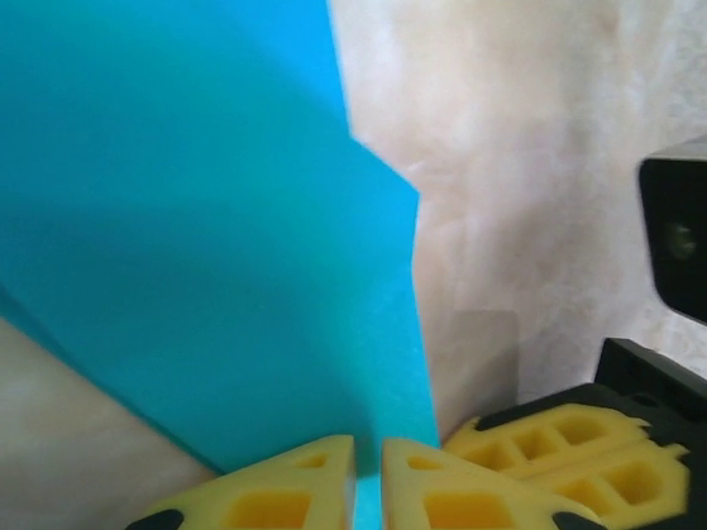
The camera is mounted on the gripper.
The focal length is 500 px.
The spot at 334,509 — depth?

about 6.4cm

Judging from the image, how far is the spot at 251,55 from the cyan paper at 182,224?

about 2.6cm

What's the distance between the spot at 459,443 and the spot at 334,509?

about 5.3cm

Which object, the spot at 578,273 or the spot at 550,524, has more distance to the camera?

the spot at 578,273

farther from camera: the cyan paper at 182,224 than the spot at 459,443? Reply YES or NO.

NO

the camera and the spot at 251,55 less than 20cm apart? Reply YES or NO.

YES

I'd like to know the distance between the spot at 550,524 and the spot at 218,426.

about 5.0cm

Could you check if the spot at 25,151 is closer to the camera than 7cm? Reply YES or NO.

YES

